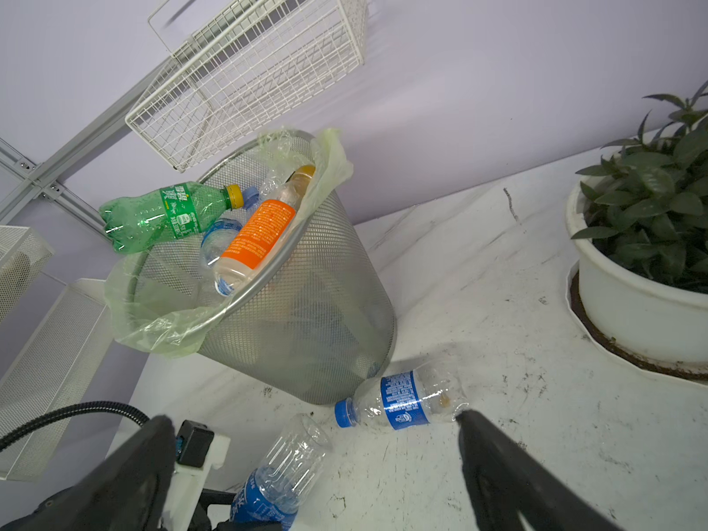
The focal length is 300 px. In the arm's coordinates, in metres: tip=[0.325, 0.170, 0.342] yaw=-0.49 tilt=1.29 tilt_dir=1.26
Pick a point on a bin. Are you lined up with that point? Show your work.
Bin: pixel (306, 331)
Spot straight below the gripper: (485, 520)
Gap right in the picture ≈ -0.085 m
Gap up in the picture ≈ 0.127 m
Picture right, in the arm's axes = (cos(yaw), sin(yaw)) = (cos(-0.49), sin(-0.49)) = (0.882, -0.471)
Picture up, in the arm's axes = (-sin(yaw), cos(yaw)) = (0.471, 0.882)
Move = gap right * picture right + gap up * picture up = -0.085 * (0.882, -0.471) + 0.127 * (0.471, 0.882) = (-0.015, 0.152) m
Target = tip + move = (0.325, 0.170) + (-0.015, 0.152) = (0.310, 0.322) m
Length of the move = sqrt((-0.015)^2 + 0.152^2) = 0.153 m
Lined up (within 0.02 m)? 0.153 >= 0.02, so no
